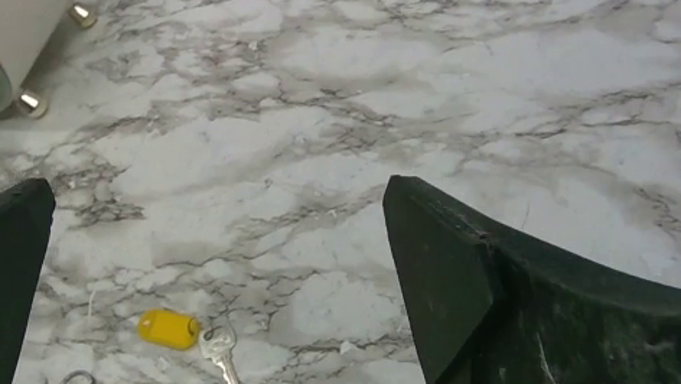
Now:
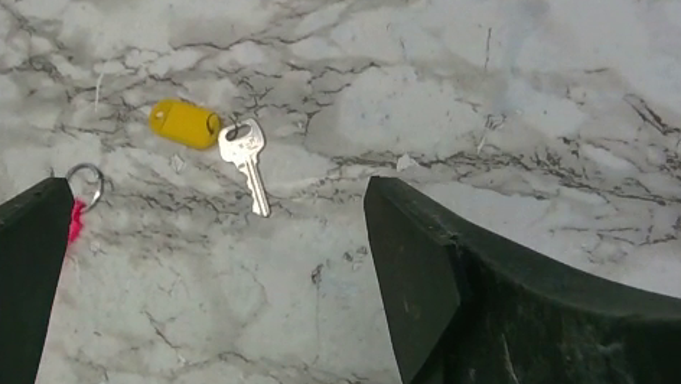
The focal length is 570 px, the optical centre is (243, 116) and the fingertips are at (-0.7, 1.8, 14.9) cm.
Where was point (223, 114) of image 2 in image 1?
[200, 318]
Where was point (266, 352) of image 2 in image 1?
out of view
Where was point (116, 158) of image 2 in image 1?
[107, 363]
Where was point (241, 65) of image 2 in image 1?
[213, 278]
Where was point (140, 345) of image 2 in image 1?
out of view
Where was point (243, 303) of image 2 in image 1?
out of view
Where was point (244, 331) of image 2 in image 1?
out of view
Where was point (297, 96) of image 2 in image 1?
[259, 300]
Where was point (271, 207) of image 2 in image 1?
out of view
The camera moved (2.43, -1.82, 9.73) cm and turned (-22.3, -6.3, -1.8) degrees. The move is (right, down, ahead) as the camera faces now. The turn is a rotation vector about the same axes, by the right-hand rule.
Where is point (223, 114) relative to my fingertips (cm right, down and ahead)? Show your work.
Same point in image 1: (200, 318)
Lens distortion: small
Without the rotation = (200, 318) rotated by (22.3, 6.3, 1.8) degrees = (262, 88)
Parallax in x = 262 - 223 = 39 px
Pixels from centre = 262 - 243 = 19 px
Depth = (focal length * move right - pixels from centre * move ahead) / parallax = (570 * 2.43 - 19 * 9.73) / 39 = (1385.1 - 184.87) / 39 = 1200.23 / 39 = 30.8 cm
Right of the camera = (x - centre x) * depth / focal length = (223 - 243) * 30.8 / 570 = -1.1 cm
Down from the camera = (y - centre y) * depth / focal length = (114 - 116) * 30.8 / 570 = -0.1 cm
Offset = (right, down, depth) - fingertips = (-1.1, -0.1, 30.8) - (-0.7, 1.8, 14.9) = (-0.4, -1.9, 15.9) cm
Would closing now pinch that exact spot? no
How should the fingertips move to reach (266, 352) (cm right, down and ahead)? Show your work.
Same point in image 1: out of view, so can't triangulate
Depth by eye ~ 26.4 cm
Right of the camera = (x - centre x) * depth / focal length = (266 - 243) * 26.4 / 570 = 1.1 cm
Down from the camera = (y - centre y) * depth / focal length = (352 - 116) * 26.4 / 570 = 10.9 cm
Offset = (right, down, depth) - fingertips = (1.1, 10.9, 26.4) - (-0.7, 1.8, 14.9) = (1.8, 9.1, 11.5) cm
Would closing now pinch that exact spot? no
